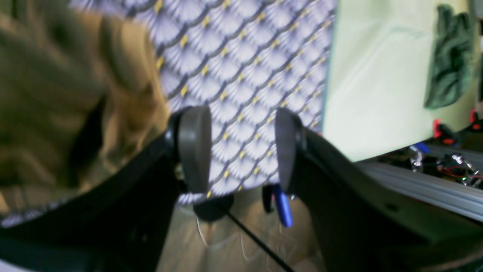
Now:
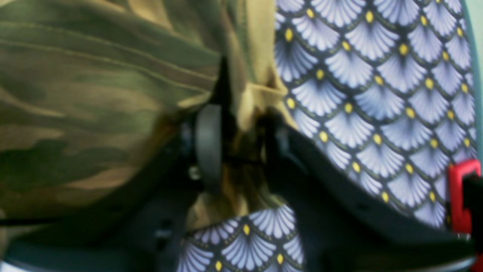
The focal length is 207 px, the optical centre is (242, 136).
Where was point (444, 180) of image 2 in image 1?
hidden
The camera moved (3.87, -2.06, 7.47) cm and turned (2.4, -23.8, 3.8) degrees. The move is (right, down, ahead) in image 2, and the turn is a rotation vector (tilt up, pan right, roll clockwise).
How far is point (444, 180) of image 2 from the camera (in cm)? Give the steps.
In image 1: hidden, so can't triangulate
Depth by eye ≈ 14.6 cm
